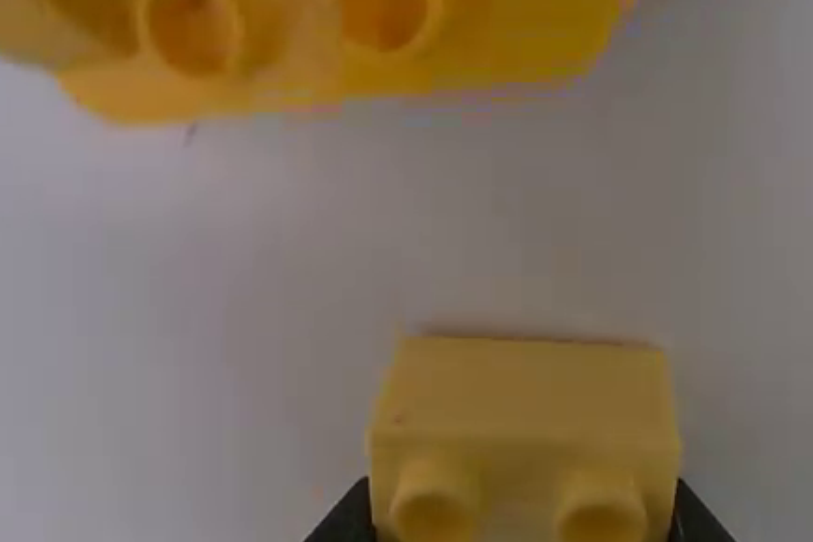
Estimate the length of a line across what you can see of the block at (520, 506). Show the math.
Real span ≈ 3.2 cm
Edges: (373, 500), (670, 514)
Apparent span = sqrt((670 - 373)^2 + (514 - 500)^2) = 297 px
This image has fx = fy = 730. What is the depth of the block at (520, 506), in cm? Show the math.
Distance = focal length * real span / apparent span = 730 * 3.2 / 297 = 7.9 cm
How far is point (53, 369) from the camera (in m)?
0.103
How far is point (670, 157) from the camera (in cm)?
8.1
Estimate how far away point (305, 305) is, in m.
0.094
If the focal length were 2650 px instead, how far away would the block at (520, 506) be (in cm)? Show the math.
Distance = focal length * real span / apparent span = 2650 * 3.2 / 297 = 28.6 cm
